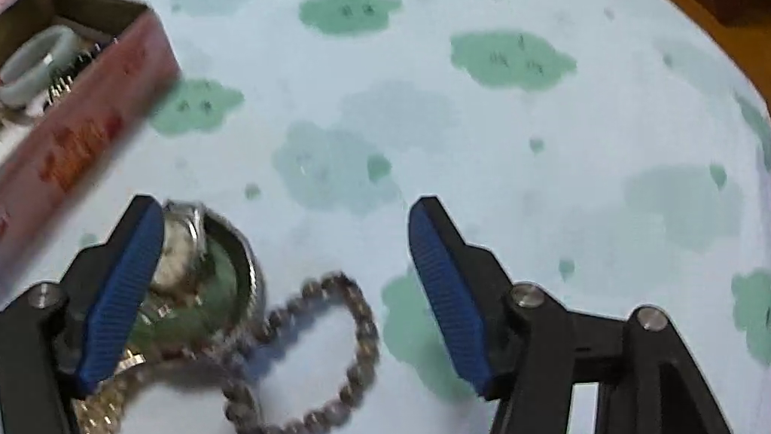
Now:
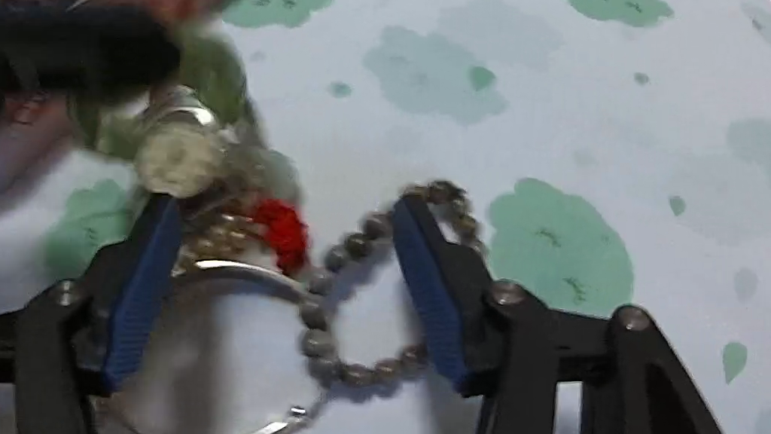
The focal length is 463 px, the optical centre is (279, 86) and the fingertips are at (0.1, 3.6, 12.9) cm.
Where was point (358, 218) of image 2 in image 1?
[267, 309]
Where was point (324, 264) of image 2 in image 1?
[239, 350]
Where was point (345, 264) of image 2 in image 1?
[257, 350]
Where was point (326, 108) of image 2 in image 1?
[239, 211]
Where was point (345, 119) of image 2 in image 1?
[255, 221]
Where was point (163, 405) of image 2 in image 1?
out of view
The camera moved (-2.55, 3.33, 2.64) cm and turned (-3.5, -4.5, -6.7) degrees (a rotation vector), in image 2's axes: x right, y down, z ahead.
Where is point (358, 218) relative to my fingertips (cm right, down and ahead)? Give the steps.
In image 1: (267, 309)
Lens distortion: too large to triangulate
Estimated depth: about 14.5 cm
Right of the camera: about 2.6 cm
Down from the camera: about 4.3 cm
Offset = (right, down, depth) - fingertips = (2.6, 4.3, 14.5) - (0.1, 3.6, 12.9) = (2.5, 0.7, 1.6) cm
Would the fingertips close on that exact spot? maybe
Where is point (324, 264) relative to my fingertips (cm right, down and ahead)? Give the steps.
In image 1: (239, 350)
Lens distortion: too large to triangulate
Estimated depth: about 12.9 cm
Right of the camera: about 1.3 cm
Down from the camera: about 5.3 cm
Offset = (right, down, depth) - fingertips = (1.3, 5.3, 12.9) - (0.1, 3.6, 12.9) = (1.2, 1.7, 0.0) cm
Would the fingertips close on that exact spot? maybe
